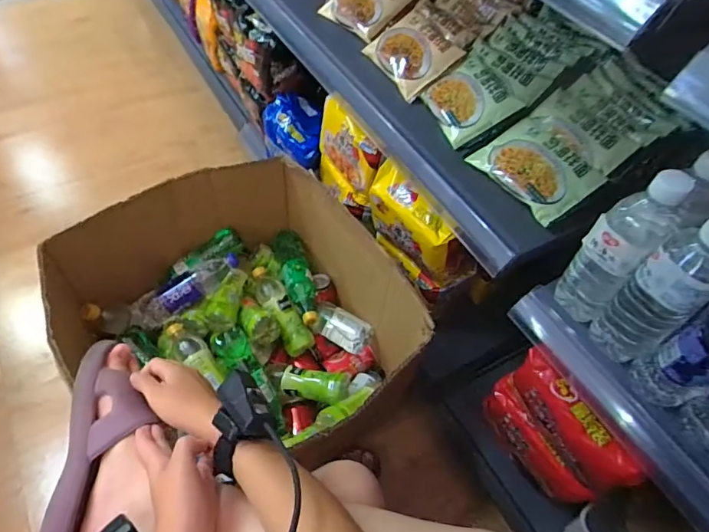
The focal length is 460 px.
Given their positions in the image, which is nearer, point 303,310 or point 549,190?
point 549,190

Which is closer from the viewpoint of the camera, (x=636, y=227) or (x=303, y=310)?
(x=636, y=227)

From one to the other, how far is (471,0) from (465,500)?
1002mm

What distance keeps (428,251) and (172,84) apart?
136.0 cm

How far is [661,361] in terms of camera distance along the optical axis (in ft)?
1.67

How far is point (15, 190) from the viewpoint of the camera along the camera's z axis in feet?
4.33

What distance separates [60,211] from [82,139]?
0.40 metres

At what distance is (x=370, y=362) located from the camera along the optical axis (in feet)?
3.27

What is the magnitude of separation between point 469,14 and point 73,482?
3.175 feet

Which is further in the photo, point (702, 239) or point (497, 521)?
point (497, 521)

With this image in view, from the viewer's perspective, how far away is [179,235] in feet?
3.08

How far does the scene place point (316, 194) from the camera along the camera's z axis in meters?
0.91

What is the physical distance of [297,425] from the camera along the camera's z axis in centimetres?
90.7

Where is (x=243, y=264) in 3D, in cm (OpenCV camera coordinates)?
(-24.7, -0.4, 101.1)

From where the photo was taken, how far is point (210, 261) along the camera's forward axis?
3.119 feet

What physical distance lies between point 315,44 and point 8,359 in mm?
974

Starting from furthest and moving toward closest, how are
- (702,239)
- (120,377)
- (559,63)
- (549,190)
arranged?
(559,63), (549,190), (120,377), (702,239)

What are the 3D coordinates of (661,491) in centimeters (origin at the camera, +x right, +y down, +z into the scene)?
(35.3, 26.1, 52.5)

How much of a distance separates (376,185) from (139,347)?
21.56 inches

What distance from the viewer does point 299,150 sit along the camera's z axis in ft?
3.56

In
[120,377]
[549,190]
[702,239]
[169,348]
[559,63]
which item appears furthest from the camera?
[169,348]

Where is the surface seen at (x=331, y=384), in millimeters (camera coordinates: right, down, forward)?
(-46, 234, 892)

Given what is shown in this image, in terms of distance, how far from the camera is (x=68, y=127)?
156.9 centimetres
